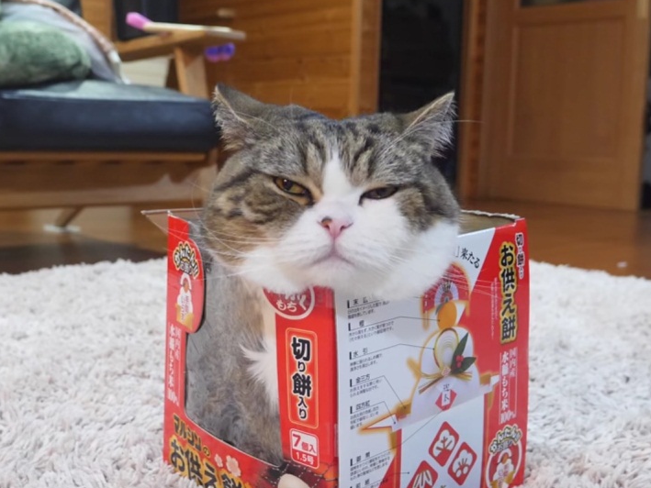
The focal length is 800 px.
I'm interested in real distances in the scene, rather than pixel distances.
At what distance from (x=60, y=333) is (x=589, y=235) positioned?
2140 millimetres

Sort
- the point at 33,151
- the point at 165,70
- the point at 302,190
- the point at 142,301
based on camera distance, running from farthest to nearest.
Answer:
the point at 165,70 > the point at 33,151 > the point at 142,301 > the point at 302,190

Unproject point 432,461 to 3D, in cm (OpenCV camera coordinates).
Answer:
(9, 19, 71)

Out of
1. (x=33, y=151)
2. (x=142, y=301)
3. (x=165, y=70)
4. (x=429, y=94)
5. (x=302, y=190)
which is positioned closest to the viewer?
(x=302, y=190)

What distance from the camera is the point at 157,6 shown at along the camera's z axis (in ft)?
11.5

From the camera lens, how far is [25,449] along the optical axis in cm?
87

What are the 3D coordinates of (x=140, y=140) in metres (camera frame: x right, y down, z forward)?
(-0.48, -0.27, 2.08)

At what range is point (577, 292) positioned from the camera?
1.78 metres

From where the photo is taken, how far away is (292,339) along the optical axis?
0.64 metres

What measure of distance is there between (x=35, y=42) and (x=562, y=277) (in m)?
1.40

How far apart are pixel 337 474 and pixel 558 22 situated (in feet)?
13.1

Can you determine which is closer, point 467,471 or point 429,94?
point 467,471

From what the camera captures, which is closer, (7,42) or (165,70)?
(7,42)

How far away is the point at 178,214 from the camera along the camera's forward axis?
0.81 meters

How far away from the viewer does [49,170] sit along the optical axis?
2060 mm

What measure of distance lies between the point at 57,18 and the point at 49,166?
0.58 meters

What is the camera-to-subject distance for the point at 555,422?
996mm

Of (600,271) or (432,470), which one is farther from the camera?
(600,271)

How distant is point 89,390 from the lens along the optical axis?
3.50 feet

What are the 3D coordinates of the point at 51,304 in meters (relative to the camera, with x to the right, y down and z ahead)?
(-0.53, 0.12, 1.56)

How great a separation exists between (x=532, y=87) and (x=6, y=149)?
3.15 meters

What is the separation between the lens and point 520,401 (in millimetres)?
806

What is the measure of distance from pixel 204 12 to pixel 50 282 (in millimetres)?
3279
